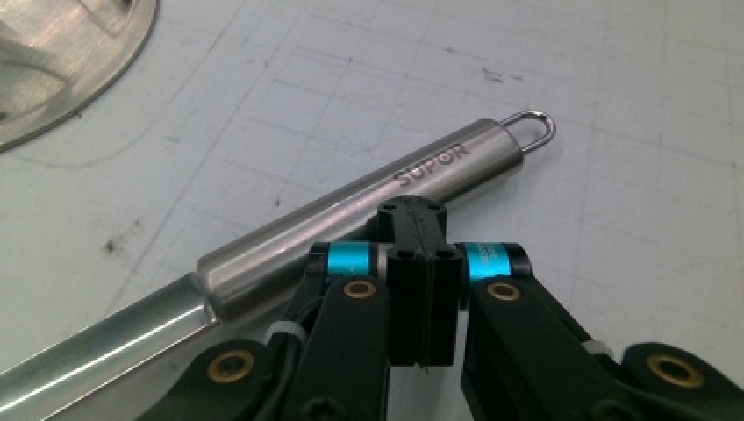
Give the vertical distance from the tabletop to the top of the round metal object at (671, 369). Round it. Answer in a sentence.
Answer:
Its top is 2 in up.
